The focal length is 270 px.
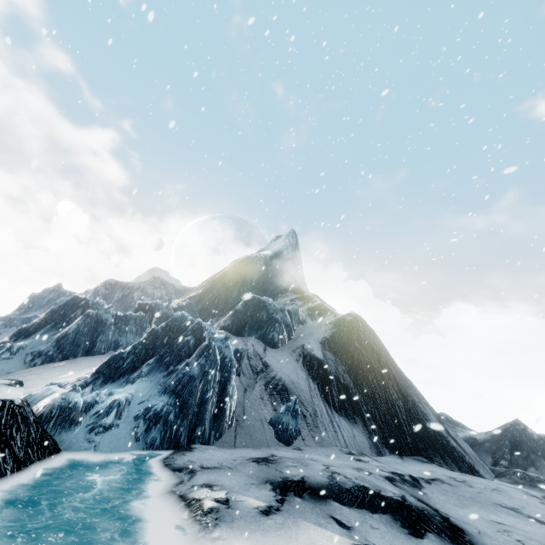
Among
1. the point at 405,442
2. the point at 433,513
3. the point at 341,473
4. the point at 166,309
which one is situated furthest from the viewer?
the point at 166,309

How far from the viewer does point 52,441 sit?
295 inches

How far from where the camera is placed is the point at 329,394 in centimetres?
1728

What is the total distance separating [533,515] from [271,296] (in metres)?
30.4

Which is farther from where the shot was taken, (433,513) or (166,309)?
(166,309)

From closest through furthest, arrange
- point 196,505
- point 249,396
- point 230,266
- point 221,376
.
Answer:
point 196,505
point 221,376
point 249,396
point 230,266

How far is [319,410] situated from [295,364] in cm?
403

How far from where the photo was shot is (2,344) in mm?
18734

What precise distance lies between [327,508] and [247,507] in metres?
1.97

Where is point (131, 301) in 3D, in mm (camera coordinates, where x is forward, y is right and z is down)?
(66188, -34231, 7136)

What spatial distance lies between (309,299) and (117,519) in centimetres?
2872

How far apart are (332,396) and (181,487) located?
12.5 meters

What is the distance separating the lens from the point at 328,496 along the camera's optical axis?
6.96 m

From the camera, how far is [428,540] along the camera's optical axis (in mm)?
5910

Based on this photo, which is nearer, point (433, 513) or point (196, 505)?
point (196, 505)

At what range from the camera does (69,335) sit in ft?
67.9

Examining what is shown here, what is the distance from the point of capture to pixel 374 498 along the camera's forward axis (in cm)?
698

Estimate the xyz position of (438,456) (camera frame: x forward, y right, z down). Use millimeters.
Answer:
(16188, 9839, 10952)

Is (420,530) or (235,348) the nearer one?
(420,530)

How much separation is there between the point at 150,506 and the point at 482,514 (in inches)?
396

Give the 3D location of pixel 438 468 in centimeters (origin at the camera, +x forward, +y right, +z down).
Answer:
(1441, 881, 1038)

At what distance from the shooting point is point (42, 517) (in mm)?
5035

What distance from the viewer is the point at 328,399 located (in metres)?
16.9
